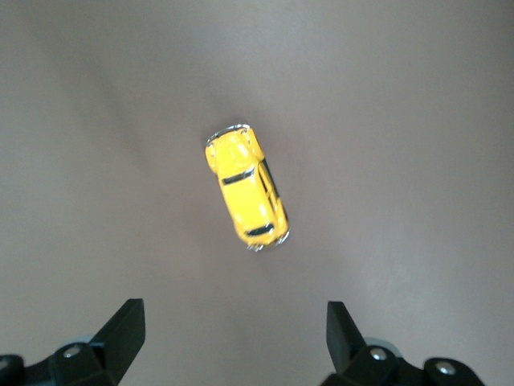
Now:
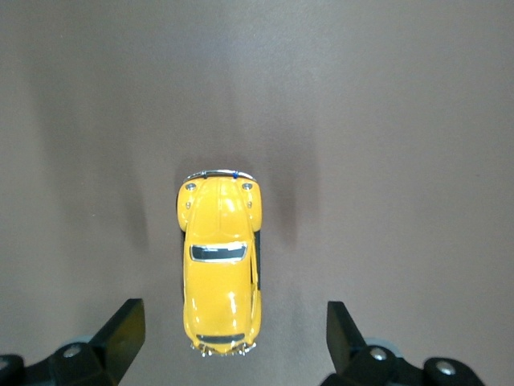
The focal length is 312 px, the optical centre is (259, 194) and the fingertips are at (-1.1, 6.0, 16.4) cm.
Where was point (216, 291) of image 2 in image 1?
[245, 199]
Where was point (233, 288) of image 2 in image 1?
[254, 194]
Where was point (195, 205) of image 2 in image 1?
[216, 155]
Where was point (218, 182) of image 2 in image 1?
[226, 137]
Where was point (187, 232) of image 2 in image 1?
[217, 173]
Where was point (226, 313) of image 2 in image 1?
[255, 211]
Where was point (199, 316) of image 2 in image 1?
[241, 218]
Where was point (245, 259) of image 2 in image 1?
[255, 174]
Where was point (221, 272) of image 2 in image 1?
[243, 186]
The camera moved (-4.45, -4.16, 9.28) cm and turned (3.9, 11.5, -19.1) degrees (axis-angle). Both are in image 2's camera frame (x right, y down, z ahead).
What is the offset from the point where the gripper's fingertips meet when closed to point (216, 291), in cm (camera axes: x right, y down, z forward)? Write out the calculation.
Match in image 1: (245, 199)
Lens distortion: small
Corrected for the turn = (245, 199) rotated by (-3.9, -11.5, 19.1) degrees = (177, 205)
Disparity in y = 205 - 291 = -86 px
Pixels from centre = 205 - 194 = 11 px
Depth = (focal length * move down - pixels from centre * move ahead) / disparity = (312 * (-4.16) - 11 * 9.28) / (-86) = (-1297.92 - 102.08) / (-86) = -1400 / (-86) = 16.3 cm
Right of the camera = (x - centre x) * depth / focal length = (216 - 259) * 16.3 / 312 = -2.2 cm
Down from the camera = (y - centre y) * depth / focal length = (291 - 194) * 16.3 / 312 = 5.1 cm
From the fingertips = (right, down, depth) - fingertips = (-2.2, 5.1, 16.3) - (-1.1, 6.0, 16.4) = (-1.1, -0.9, -0.1) cm
Would closing now pinch that exact spot? yes
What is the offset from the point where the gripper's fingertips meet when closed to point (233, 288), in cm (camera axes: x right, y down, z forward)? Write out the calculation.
Match in image 1: (254, 194)
Lens distortion: small
Corrected for the turn = (254, 194) rotated by (-3.9, -11.5, 19.1) degrees = (188, 203)
Disparity in y = 203 - 288 = -85 px
Pixels from centre = 203 - 194 = 9 px
Depth = (focal length * move down - pixels from centre * move ahead) / disparity = (312 * (-4.16) - 9 * 9.28) / (-85) = (-1297.92 - 83.52) / (-85) = -1381.44 / (-85) = 16.3 cm
Right of the camera = (x - centre x) * depth / focal length = (233 - 259) * 16.3 / 312 = -1.4 cm
Down from the camera = (y - centre y) * depth / focal length = (288 - 194) * 16.3 / 312 = 4.9 cm
From the fingertips = (right, down, depth) - fingertips = (-1.4, 4.9, 16.3) - (-1.1, 6.0, 16.4) = (-0.3, -1.1, -0.1) cm
Would closing now pinch that exact spot? maybe
